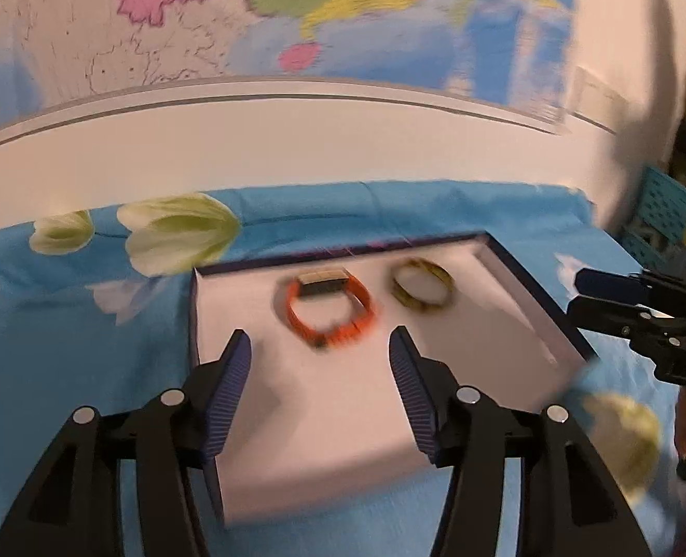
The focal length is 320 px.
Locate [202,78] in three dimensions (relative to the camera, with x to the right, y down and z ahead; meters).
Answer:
(-0.119, -0.171, 0.215)

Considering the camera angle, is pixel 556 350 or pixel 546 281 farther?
pixel 546 281

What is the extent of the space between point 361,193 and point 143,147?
228 mm

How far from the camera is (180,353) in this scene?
7.80 inches

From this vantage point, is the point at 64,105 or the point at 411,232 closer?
the point at 64,105

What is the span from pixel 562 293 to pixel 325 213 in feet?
0.95

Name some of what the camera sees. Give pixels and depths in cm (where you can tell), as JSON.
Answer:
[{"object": "orange band", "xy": [328, 308]}, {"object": "shallow white tray", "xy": [532, 277], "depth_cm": 27.4}, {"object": "gold bangle", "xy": [421, 289]}, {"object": "blue flowered cloth", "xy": [57, 360], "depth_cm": 16.3}]

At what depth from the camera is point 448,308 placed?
272 millimetres

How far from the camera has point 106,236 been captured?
249mm

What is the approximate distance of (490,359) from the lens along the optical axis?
235 millimetres

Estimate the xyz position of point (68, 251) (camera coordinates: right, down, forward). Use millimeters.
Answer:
(-279, -22, 236)

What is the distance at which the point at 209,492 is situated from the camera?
0.12 meters

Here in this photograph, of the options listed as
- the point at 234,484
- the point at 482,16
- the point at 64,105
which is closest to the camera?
the point at 234,484

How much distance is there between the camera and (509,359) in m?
0.24

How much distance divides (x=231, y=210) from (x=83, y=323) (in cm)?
17.6

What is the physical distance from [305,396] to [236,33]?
0.945 ft

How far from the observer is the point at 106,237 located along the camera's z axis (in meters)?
0.25

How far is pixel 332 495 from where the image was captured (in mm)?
151
